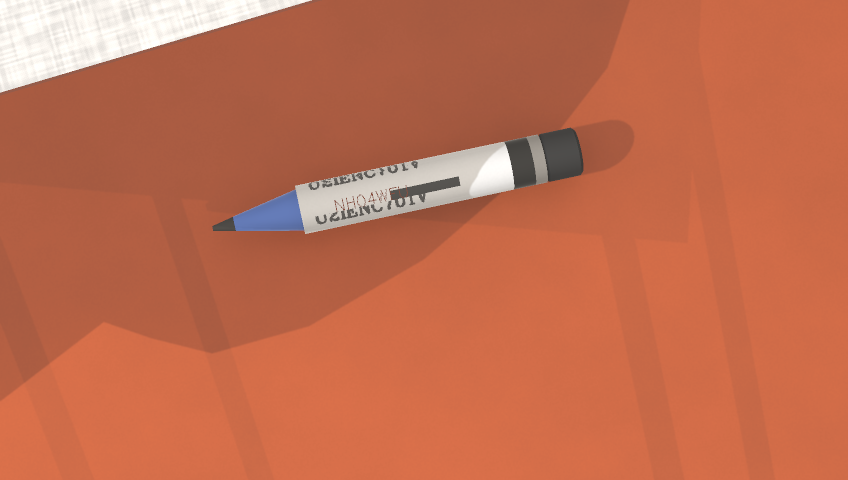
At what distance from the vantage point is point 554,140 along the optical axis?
2.123 ft

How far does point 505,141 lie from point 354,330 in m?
0.084

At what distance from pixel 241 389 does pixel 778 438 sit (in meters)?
0.183

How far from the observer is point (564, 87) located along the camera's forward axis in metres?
0.670

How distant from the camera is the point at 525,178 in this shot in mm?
647

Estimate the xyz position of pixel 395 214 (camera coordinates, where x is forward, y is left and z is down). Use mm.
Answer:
(649, 10, -9)

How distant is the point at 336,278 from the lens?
2.135ft

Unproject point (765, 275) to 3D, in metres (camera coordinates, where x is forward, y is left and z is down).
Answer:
(0.651, -0.118, 0.012)

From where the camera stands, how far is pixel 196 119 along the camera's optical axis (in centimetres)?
66.7

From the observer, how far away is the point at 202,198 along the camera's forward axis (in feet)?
2.161

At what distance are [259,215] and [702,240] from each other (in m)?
0.154

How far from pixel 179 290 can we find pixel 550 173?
5.28 inches

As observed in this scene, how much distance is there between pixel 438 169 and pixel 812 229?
133mm

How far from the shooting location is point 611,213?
2.156ft

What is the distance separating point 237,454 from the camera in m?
0.634

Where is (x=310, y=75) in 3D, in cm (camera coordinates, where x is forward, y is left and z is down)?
(67.1, 4.1, -5.9)

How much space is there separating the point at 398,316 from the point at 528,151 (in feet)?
0.237

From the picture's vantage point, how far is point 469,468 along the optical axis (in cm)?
63.2
